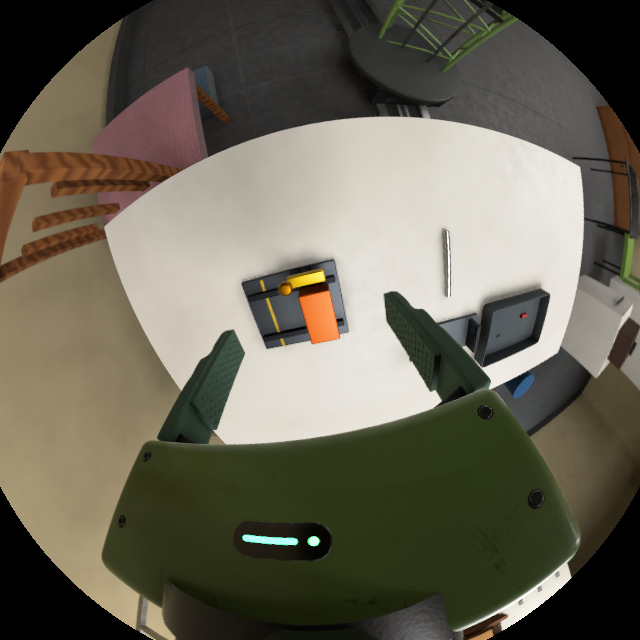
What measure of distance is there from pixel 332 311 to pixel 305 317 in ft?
0.114

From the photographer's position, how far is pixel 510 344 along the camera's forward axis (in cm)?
38.3

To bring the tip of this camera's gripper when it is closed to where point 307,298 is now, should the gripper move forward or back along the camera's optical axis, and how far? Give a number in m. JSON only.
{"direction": "forward", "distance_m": 0.116}

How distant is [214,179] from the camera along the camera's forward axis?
9.26 inches

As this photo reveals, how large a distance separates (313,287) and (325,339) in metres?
0.071

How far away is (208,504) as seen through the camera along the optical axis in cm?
3.1

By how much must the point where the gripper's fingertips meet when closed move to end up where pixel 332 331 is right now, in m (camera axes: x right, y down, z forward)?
(0.024, 0.011, 0.139)

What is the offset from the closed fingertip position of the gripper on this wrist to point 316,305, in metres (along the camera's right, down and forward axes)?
(0.003, -0.022, 0.121)

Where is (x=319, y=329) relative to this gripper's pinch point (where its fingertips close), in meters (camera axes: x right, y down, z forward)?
(0.006, 0.009, 0.137)

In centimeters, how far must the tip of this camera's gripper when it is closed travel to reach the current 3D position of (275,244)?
18.5

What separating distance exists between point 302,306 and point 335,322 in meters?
0.047

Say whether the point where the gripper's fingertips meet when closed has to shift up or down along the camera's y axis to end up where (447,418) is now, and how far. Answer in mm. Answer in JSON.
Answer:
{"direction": "down", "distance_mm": 18}

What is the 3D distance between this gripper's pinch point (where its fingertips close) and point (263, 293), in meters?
0.175

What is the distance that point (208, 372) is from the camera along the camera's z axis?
0.336 feet

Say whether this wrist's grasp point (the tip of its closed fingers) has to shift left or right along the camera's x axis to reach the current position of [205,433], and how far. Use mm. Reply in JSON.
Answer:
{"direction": "left", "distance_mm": 49}

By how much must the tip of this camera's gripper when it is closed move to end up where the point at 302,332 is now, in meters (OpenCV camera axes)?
(-0.020, 0.015, 0.184)

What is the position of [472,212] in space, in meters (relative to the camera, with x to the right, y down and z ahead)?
(0.247, -0.174, 0.261)

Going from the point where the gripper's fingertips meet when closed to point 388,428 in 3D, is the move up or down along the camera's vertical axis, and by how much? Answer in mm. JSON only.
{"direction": "down", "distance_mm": 20}

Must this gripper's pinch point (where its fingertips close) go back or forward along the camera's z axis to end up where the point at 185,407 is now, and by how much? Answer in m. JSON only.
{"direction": "back", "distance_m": 0.066}

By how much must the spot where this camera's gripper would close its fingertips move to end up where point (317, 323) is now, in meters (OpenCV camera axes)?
(0.004, 0.001, 0.132)
